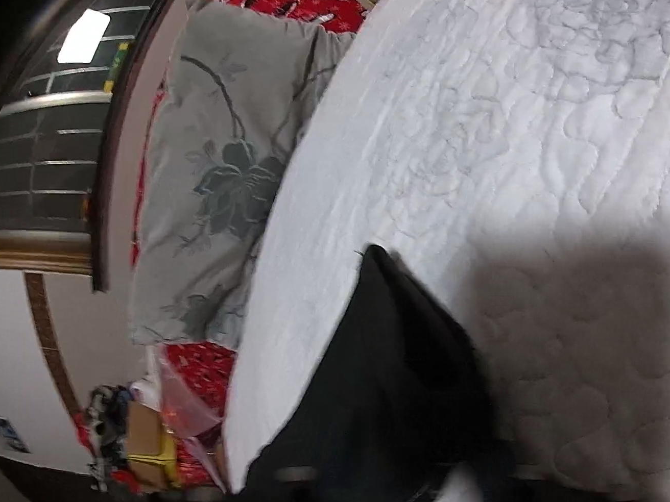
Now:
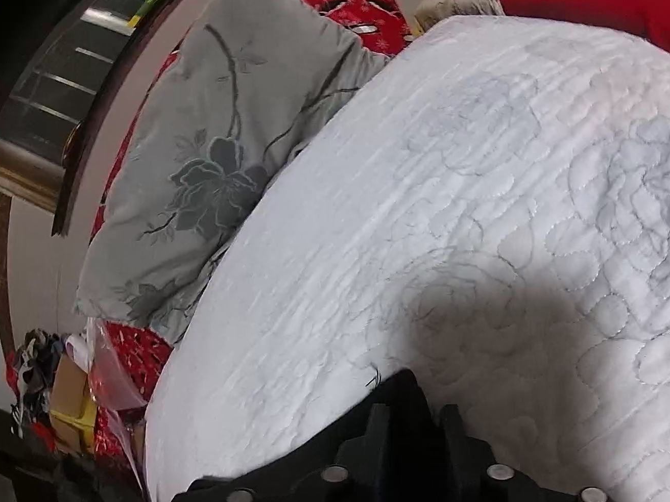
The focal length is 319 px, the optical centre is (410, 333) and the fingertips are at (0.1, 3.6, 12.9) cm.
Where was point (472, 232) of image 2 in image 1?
[449, 95]
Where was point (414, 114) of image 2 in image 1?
[384, 53]
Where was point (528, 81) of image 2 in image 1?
out of view
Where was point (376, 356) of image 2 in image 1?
[401, 221]
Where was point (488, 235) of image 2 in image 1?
[461, 89]
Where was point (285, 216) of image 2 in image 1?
[304, 179]
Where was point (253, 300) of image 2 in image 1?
[293, 255]
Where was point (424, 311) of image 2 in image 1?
[430, 165]
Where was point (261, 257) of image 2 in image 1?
[292, 220]
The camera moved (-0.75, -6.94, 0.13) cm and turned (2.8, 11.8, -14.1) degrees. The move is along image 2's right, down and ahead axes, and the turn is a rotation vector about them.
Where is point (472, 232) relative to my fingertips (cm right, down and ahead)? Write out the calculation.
Match in image 1: (449, 95)
Lens distortion: too large to triangulate
Depth by eye ~ 14.9 cm
Right of the camera ~ 3.1 cm
Down from the camera ~ -5.0 cm
Offset = (right, down, depth) - fingertips = (3.1, -5.0, 14.9) - (0.1, 3.6, 12.9) = (3.0, -8.6, 2.0) cm
Between the fingers? no
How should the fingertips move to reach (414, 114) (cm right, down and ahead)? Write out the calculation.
Match in image 1: (384, 53)
Lens distortion: too large to triangulate
Depth by eye ~ 21.2 cm
Right of the camera ~ 0.3 cm
Down from the camera ~ -17.7 cm
Offset = (right, down, depth) - fingertips = (0.3, -17.7, 21.2) - (0.1, 3.6, 12.9) = (0.2, -21.3, 8.3) cm
Between the fingers? no
